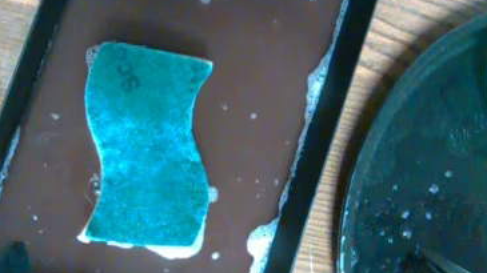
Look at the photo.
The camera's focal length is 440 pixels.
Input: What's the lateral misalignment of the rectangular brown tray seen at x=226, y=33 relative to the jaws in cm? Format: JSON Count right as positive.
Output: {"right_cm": 0.7}
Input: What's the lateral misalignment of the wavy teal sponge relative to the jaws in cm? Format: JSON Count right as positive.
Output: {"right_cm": -3.9}
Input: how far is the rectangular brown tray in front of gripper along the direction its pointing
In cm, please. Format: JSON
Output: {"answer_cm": 21.0}
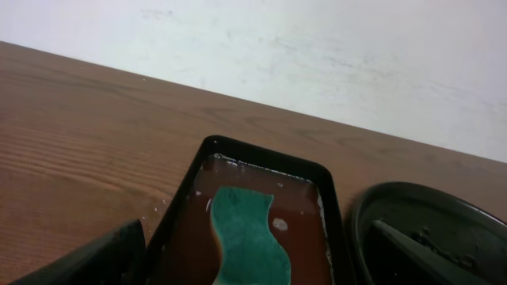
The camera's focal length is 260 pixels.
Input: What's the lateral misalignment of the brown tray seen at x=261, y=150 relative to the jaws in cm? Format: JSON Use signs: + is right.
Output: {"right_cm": 0.9}
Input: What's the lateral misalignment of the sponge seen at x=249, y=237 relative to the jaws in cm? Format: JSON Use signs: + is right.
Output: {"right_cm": -0.5}
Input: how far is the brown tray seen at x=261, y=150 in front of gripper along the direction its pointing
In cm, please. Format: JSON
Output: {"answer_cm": 26.4}
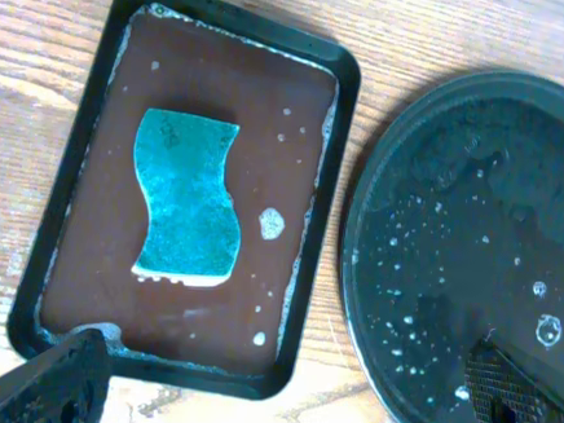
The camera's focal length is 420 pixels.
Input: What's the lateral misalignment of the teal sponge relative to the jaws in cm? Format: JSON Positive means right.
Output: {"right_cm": -7.3}
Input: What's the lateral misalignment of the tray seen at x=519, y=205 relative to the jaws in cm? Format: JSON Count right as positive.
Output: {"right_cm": 22.1}
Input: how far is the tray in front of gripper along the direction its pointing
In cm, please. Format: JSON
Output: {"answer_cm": 29.0}
